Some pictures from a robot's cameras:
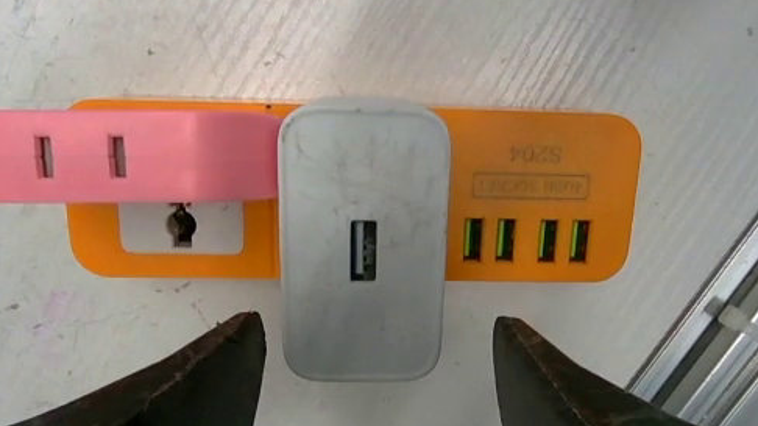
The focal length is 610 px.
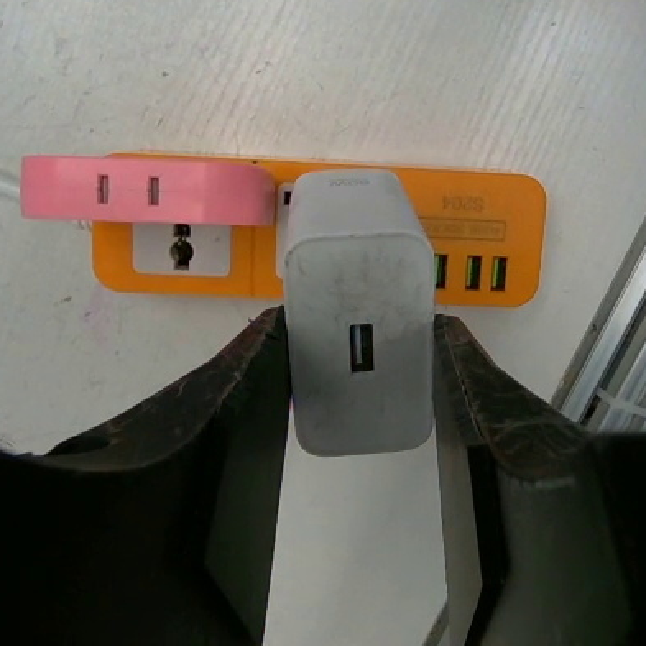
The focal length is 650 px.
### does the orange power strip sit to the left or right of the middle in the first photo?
right

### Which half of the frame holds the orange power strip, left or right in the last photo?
right

